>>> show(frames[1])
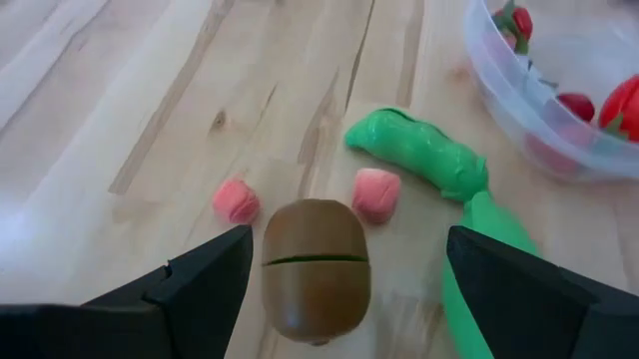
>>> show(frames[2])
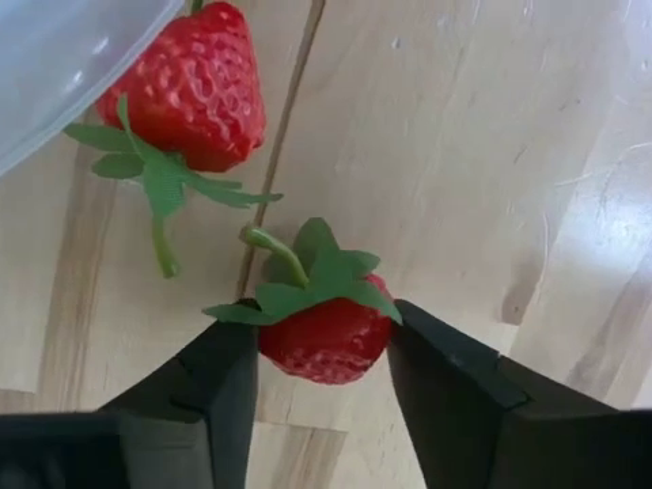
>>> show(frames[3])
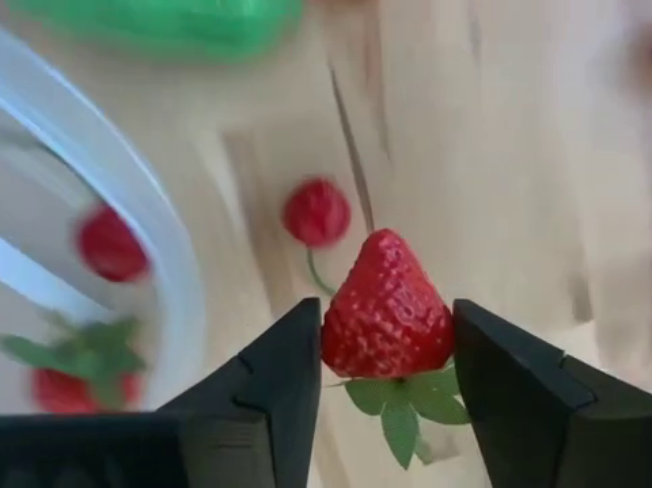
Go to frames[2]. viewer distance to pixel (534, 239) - 0.14 m
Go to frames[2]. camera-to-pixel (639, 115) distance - 0.13 m
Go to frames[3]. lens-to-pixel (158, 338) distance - 0.18 m
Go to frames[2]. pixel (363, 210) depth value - 0.12 m
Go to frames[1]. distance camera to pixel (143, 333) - 0.05 m
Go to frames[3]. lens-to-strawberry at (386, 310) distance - 0.09 m
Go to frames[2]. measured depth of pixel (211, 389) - 0.06 m
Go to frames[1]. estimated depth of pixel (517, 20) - 0.24 m
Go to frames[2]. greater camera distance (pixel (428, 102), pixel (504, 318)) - pixel (504, 318)
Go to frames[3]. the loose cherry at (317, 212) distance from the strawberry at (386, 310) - 0.06 m
